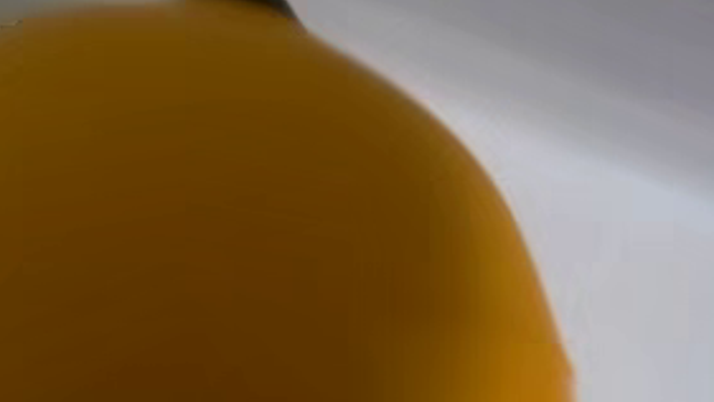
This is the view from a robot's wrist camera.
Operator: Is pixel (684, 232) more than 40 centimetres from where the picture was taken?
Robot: No.
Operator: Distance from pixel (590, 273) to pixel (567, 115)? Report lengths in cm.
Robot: Roughly 3.7 centimetres.
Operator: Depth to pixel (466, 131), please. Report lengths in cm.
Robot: Roughly 19.8 centimetres.
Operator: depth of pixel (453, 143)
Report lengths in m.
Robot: Roughly 0.196 metres.
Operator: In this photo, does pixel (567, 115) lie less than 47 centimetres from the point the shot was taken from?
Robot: Yes.
